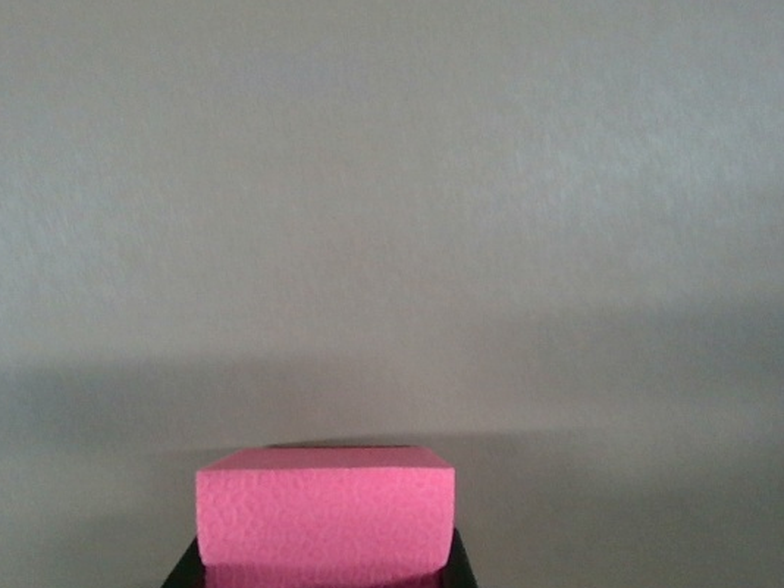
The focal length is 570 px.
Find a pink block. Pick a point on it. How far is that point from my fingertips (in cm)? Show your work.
Where the fingertips would meet: at (330, 571), depth: about 16.4 cm
Pink block: at (323, 541), depth: about 13.0 cm
Ahead = object depth - fingertip depth = 13.0 - 16.4 = -3.4 cm
Right of the fingertips: about 0.1 cm
Down from the fingertips: about -2.0 cm
Distance = sqrt(ahead^2 + right^2 + down^2) = sqrt((-3.4)^2 + 0.1^2 + (-2.0)^2) = 3.9 cm
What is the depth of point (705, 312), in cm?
18.8
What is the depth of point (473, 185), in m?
0.19
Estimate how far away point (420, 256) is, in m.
0.19
